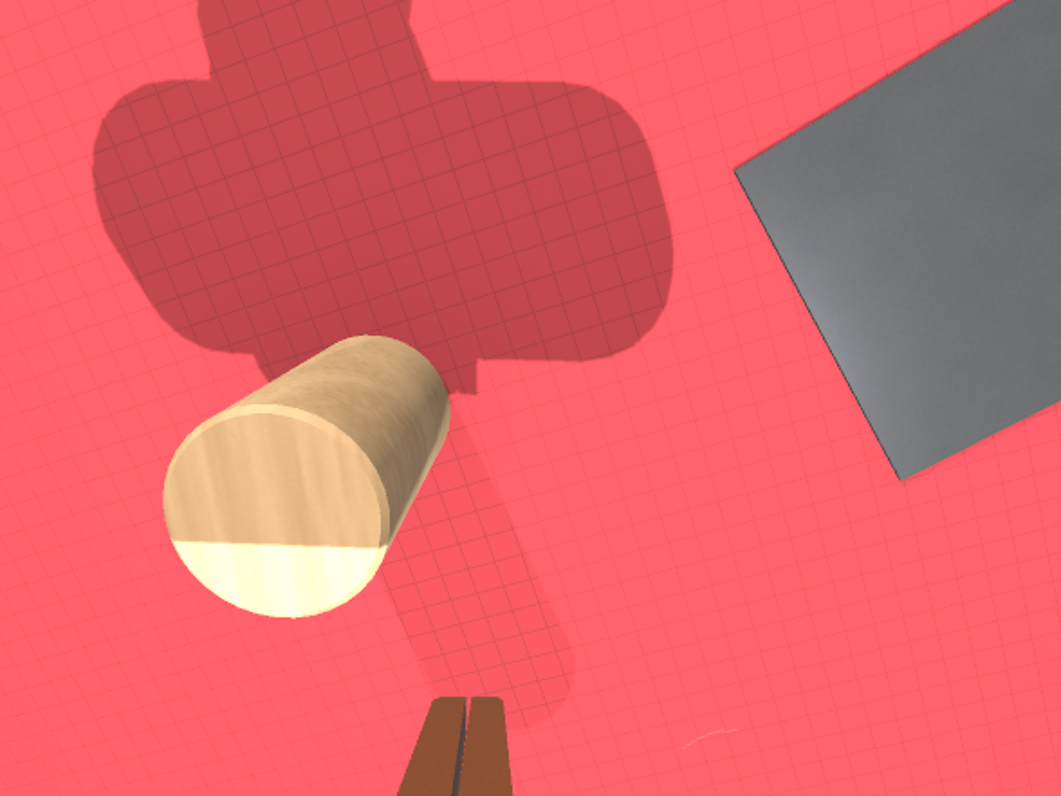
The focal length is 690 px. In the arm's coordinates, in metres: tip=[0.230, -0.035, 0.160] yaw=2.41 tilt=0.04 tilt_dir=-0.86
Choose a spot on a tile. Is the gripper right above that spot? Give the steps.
Tile: pixel (1002, 219)
Spot straight below the gripper: (514, 477)
Gap right in the picture ≈ 0.121 m
Gap up in the picture ≈ 0.071 m
Picture right, in the arm's axes = (cos(yaw), sin(yaw)) = (cos(2.41), sin(2.41)) = (-0.744, 0.668)
Picture up, in the arm's axes = (-sin(yaw), cos(yaw)) = (-0.668, -0.744)
Move = gap right × picture right + gap up × picture up = 0.121 × (-0.744, 0.668) + 0.071 × (-0.668, -0.744) = (-0.137, 0.028) m
Goal = tip + move = (0.230, -0.035) + (-0.137, 0.028) = (0.093, -0.007) m
Distance to move = √((-0.137)² + 0.028²) = 0.140 m
Lined up (within 0.02 m)? 0.140 ≥ 0.02, so no
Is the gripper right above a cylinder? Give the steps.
Cylinder: pixel (307, 477)
Spot straight below the gripper: (514, 477)
Gap right in the picture ≈ -0.032 m
Gap up in the picture ≈ 0.028 m
Picture right, in the arm's axes = (cos(yaw), sin(yaw)) = (cos(2.41), sin(2.41)) = (-0.744, 0.668)
Picture up, in the arm's axes = (-sin(yaw), cos(yaw)) = (-0.668, -0.744)
Move = gap right × picture right + gap up × picture up = -0.032 × (-0.744, 0.668) + 0.028 × (-0.668, -0.744) = (0.005, -0.042) m
Goal = tip + move = (0.230, -0.035) + (0.005, -0.042) = (0.235, -0.077) m
Distance to move = √(0.005² + (-0.042)²) = 0.042 m
Lined up (within 0.02 m)? 0.042 ≥ 0.02, so no
